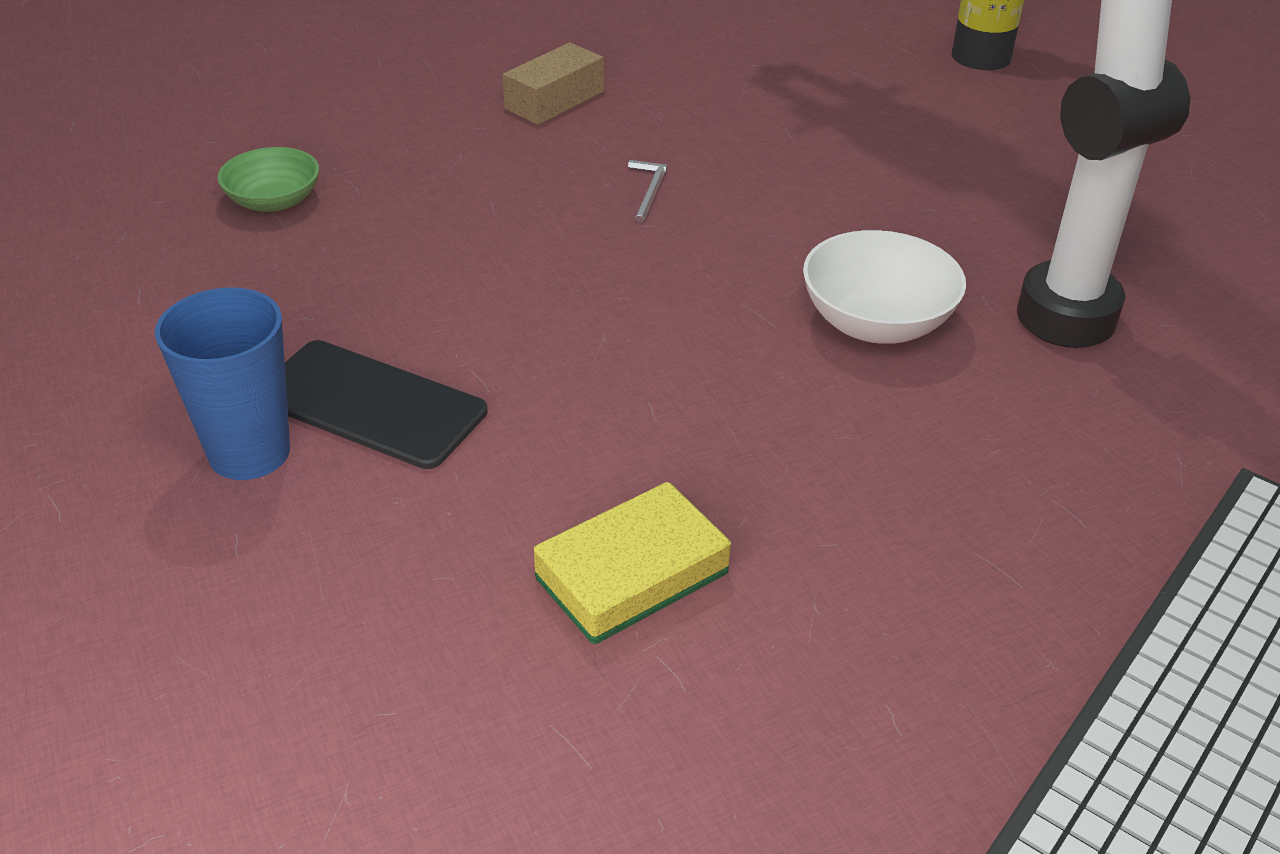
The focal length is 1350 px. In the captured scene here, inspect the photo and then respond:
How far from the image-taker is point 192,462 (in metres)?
0.903

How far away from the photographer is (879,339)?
0.982 meters

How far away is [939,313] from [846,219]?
0.646 feet

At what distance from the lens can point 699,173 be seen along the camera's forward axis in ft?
3.907

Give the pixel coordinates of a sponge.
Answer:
(631, 561)

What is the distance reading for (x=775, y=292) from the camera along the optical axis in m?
1.059

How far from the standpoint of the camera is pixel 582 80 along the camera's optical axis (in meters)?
1.269

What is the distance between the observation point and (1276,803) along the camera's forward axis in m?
0.699

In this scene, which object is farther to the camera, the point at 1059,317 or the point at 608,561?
the point at 1059,317

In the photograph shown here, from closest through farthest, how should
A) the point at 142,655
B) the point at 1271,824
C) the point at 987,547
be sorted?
the point at 1271,824 < the point at 142,655 < the point at 987,547

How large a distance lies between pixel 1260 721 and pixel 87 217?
94.8 centimetres

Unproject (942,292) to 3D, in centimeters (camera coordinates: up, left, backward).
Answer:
(10.2, -23.0, -102.5)

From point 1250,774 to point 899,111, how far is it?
750mm

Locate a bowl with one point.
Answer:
(883,285)

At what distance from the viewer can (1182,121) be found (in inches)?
35.90

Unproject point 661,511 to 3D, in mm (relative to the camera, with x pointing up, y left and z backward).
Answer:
(-52, -13, -835)

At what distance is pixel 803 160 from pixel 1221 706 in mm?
634

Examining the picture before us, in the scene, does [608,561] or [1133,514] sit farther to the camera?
[1133,514]

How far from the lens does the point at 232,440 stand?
0.863m
